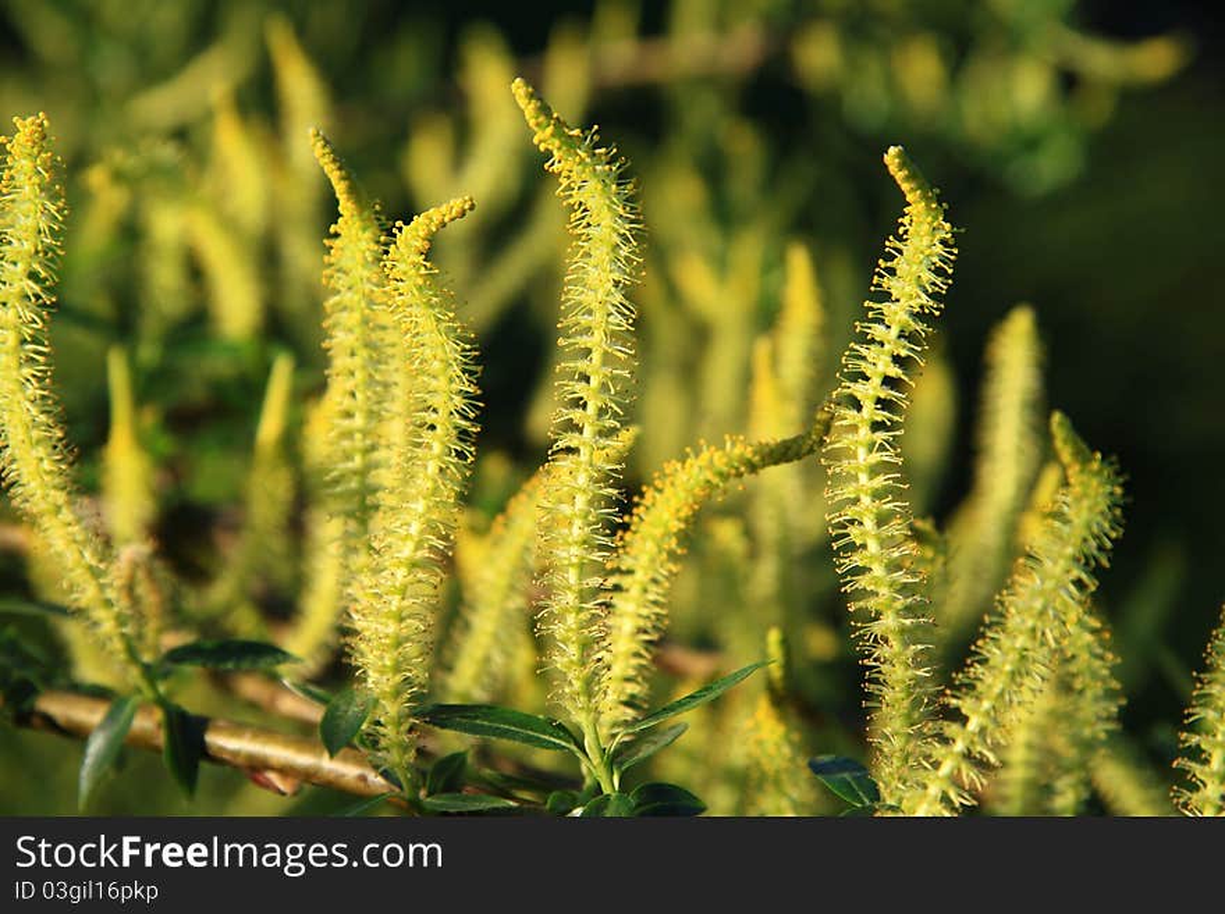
Camera distance of the green catkin near (585, 402) (meters)? Digits only.
0.167
What would a ruler say the green catkin near (585, 402) is, lengthwise (meters)? Digits only.
0.049
